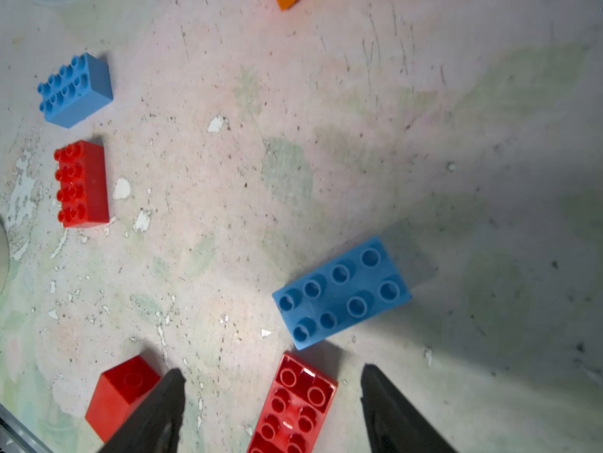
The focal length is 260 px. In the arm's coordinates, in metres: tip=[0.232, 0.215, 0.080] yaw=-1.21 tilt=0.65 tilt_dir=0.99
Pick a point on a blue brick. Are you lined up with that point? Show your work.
Blue brick: at (340, 291)
Going straight down, the gripper lands at: (302, 338)
Offset right in the picture ≈ 0.018 m
Offset up in the picture ≈ 0.023 m
Picture right, in the arm's axes = (cos(yaw), sin(yaw)) = (cos(-1.21), sin(-1.21)) = (0.353, -0.936)
Picture up, in the arm's axes = (-sin(yaw), cos(yaw)) = (0.936, 0.353)
Move = offset right × picture right + offset up × picture up = 0.018 × (0.353, -0.936) + 0.023 × (0.936, 0.353) = (0.028, -0.009) m
New position = tip + move = (0.232, 0.215) + (0.028, -0.009) = (0.260, 0.206) m
Distance to move = √(0.028² + (-0.009)²) = 0.029 m
Lined up (within 0.02 m)? 0.029 ≥ 0.02, so no
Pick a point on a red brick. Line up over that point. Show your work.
Red brick: at (294, 407)
Going straight down, the gripper lands at: (302, 338)
Offset right in the picture ≈ -0.007 m
Offset up in the picture ≈ -0.037 m
Picture right, in the arm's axes = (cos(yaw), sin(yaw)) = (cos(-1.21), sin(-1.21)) = (0.353, -0.936)
Picture up, in the arm's axes = (-sin(yaw), cos(yaw)) = (0.936, 0.353)
Move = offset right × picture right + offset up × picture up = -0.007 × (0.353, -0.936) + (-0.037) × (0.936, 0.353) = (-0.037, -0.007) m
New position = tip + move = (0.232, 0.215) + (-0.037, -0.007) = (0.195, 0.208) m
Distance to move = √((-0.037)² + (-0.007)²) = 0.038 m
Lined up before moving (within 0.02 m)? 0.038 ≥ 0.02, so no
